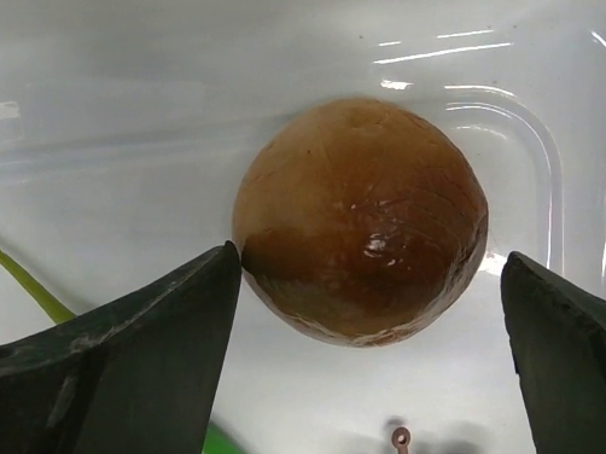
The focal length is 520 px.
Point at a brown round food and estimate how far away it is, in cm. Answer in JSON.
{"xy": [362, 210], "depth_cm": 12.1}
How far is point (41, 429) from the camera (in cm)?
6.2
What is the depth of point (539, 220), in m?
0.170
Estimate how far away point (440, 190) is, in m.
0.127
